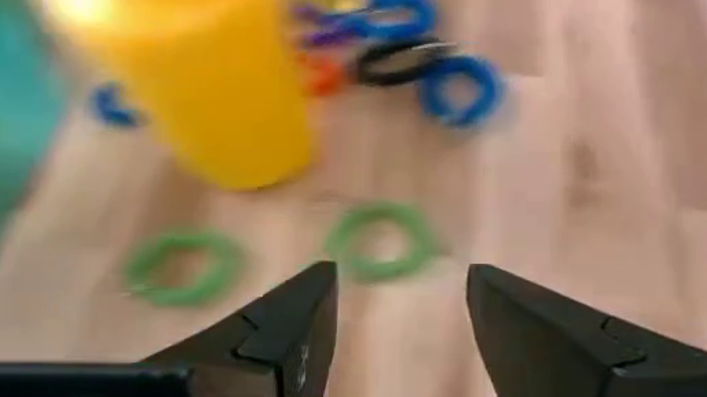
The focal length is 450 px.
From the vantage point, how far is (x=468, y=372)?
0.22 meters

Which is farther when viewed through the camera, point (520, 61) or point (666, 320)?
point (520, 61)

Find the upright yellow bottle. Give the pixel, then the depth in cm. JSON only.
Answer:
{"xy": [220, 78], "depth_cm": 19.6}

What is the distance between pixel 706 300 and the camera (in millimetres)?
234

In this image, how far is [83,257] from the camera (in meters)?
0.27

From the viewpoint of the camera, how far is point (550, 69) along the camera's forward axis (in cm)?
32.3

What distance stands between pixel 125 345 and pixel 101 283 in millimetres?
46

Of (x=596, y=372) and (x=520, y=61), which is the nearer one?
(x=596, y=372)

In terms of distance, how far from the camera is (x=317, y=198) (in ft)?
0.93

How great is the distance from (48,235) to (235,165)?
0.455 ft

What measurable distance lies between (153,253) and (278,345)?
23.1cm

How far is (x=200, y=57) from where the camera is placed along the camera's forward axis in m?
0.18

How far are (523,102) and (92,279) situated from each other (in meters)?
0.30

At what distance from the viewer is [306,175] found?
0.29 meters

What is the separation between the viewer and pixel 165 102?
0.20 meters

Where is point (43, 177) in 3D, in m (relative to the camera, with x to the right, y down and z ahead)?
(-0.210, -0.014, 0.300)

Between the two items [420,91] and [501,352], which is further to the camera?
[420,91]

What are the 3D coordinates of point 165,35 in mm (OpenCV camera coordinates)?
(-71, -62, 171)
